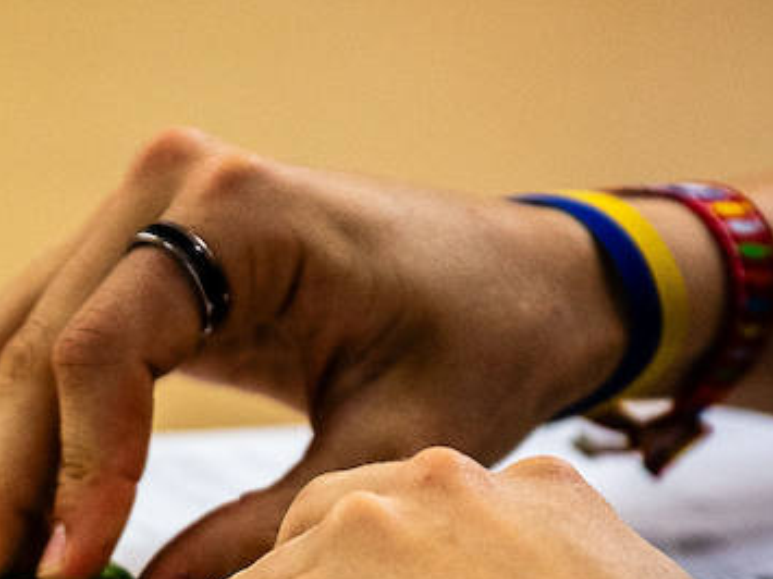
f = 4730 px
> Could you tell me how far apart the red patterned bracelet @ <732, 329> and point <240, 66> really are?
Around 27.1 centimetres.
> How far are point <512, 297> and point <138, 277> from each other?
Around 9.9 centimetres.
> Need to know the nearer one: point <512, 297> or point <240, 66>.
Point <512, 297>.
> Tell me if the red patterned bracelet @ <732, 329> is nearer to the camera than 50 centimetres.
No.
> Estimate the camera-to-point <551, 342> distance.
Around 106.2 centimetres.
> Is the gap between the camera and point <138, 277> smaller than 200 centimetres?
Yes.
